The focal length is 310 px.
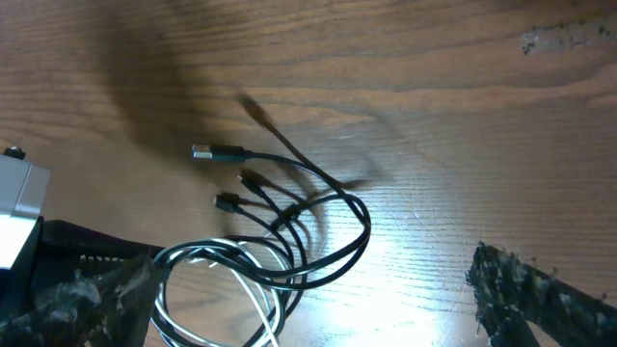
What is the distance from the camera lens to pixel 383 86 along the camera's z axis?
9.51 inches

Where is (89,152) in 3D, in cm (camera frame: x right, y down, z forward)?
(-24.7, -2.2, 35.4)

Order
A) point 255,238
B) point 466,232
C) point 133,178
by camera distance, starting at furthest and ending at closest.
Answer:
1. point 133,178
2. point 255,238
3. point 466,232

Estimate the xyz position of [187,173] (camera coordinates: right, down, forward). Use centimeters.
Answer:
(-12.0, 0.1, 31.7)

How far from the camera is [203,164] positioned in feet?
1.013

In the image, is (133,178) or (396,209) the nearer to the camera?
(396,209)

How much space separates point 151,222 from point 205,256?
0.154 meters

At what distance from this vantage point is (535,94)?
212mm

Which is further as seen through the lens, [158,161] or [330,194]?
[158,161]

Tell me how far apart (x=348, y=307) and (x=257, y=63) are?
23.8 cm

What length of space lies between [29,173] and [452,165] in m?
0.266

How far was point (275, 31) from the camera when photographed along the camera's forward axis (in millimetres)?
258

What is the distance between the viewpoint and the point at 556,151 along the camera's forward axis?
0.216m

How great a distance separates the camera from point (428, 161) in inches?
9.59

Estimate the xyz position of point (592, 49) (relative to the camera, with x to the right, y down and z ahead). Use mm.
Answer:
(183, -78, 198)

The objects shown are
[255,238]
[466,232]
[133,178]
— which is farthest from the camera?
[133,178]

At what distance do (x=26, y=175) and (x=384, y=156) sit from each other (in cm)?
22.7

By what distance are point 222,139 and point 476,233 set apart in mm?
233

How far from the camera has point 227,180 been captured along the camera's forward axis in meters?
0.305

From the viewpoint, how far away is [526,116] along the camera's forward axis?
21.6cm

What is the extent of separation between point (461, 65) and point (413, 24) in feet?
0.149

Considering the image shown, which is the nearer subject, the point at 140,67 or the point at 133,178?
the point at 140,67

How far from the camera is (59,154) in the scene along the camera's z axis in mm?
370
